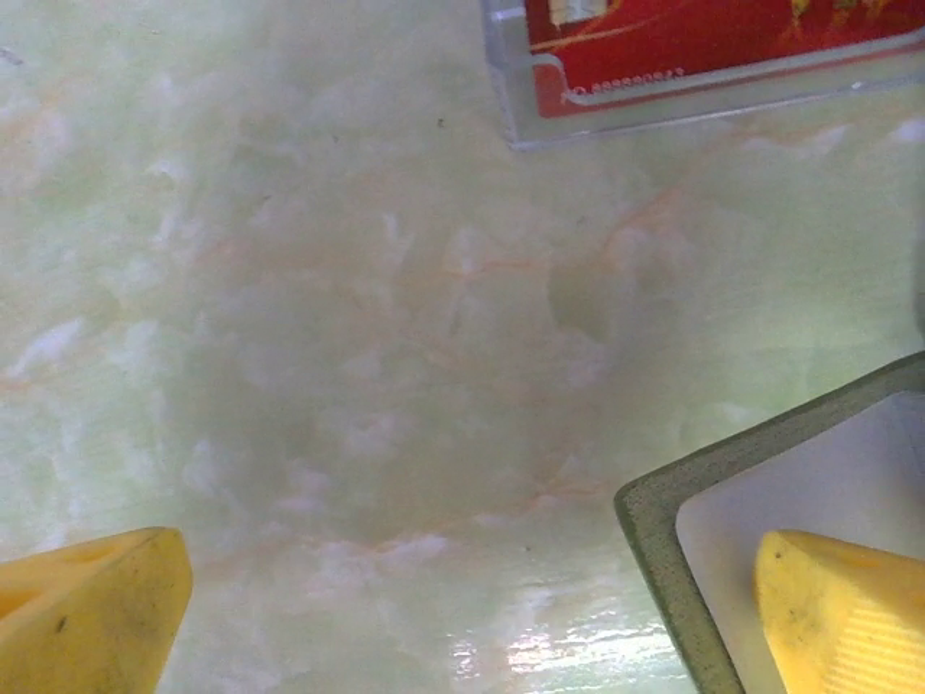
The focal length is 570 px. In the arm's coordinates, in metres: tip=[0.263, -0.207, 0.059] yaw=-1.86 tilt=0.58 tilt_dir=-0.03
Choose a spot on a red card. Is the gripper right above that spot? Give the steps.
Red card: at (640, 42)
Spot straight below the gripper: (501, 476)
Gap right in the picture ≈ 0.032 m
Gap up in the picture ≈ 0.095 m
Picture right, in the arm's axes = (cos(yaw), sin(yaw)) = (cos(-1.86), sin(-1.86)) = (-0.285, -0.958)
Picture up, in the arm's axes = (-sin(yaw), cos(yaw)) = (0.958, -0.285)
Move = gap right × picture right + gap up × picture up = 0.032 × (-0.285, -0.958) + 0.095 × (0.958, -0.285) = (0.082, -0.058) m
New position = tip + move = (0.263, -0.207) + (0.082, -0.058) = (0.345, -0.265) m
Length of the move = √(0.082² + (-0.058)²) = 0.100 m
Lined up (within 0.02 m)? 0.100 ≥ 0.02, so no
